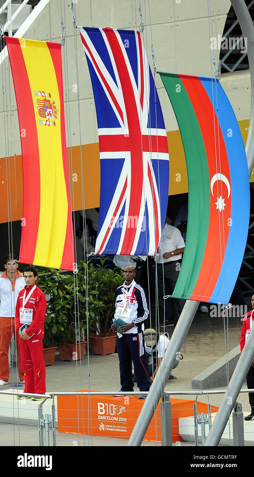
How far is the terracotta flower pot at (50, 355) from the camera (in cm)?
2343.7
